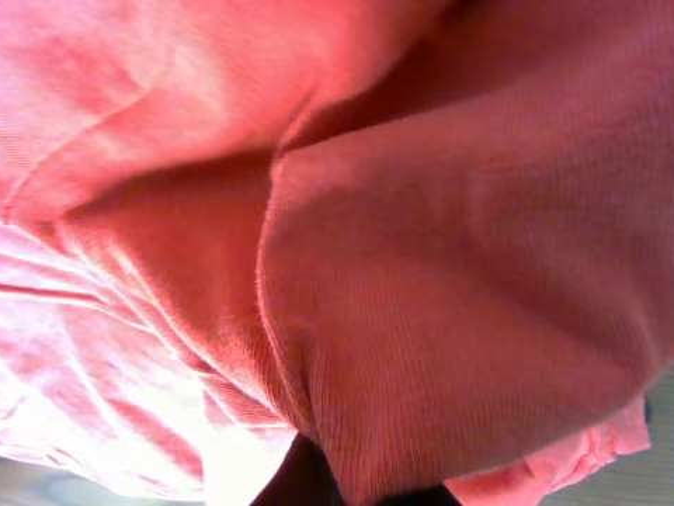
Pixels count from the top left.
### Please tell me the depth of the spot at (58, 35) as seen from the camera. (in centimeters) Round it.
Somewhere near 12 cm.

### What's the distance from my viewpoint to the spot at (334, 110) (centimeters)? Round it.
12 cm, roughly.

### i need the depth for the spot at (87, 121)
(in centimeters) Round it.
Approximately 14 cm.

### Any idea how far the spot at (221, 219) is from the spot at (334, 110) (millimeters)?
That's roughly 49 mm.

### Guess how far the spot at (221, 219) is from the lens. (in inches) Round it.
Somewhere near 5 in.

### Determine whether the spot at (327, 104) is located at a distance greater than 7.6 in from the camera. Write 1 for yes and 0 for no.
0

